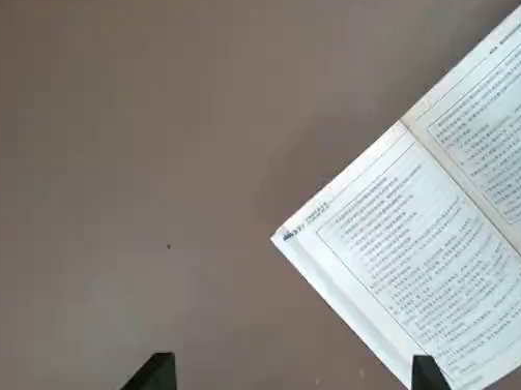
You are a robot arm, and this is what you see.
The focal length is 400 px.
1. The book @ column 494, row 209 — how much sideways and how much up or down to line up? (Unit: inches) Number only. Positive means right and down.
6.6, -1.7
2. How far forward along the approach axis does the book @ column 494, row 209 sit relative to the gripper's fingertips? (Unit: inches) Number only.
8.8
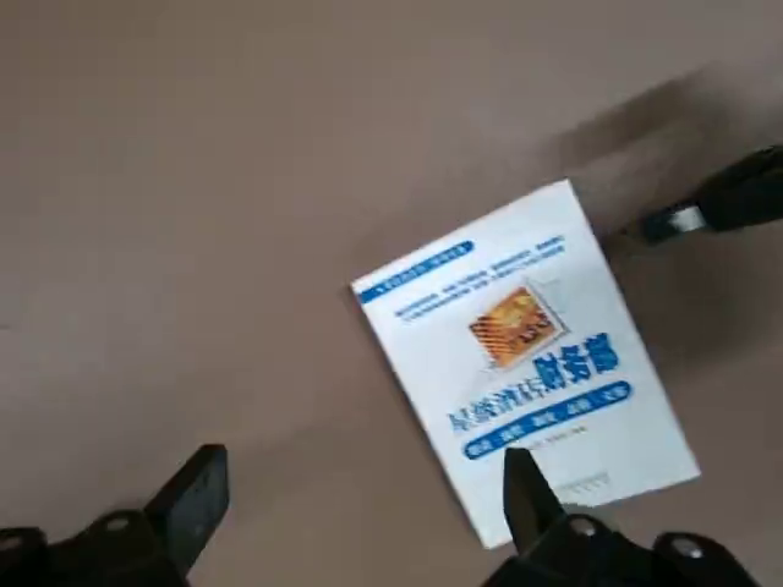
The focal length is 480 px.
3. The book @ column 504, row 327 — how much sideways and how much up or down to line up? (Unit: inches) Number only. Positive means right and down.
3.4, -0.3
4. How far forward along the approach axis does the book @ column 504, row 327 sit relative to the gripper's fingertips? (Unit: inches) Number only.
7.5
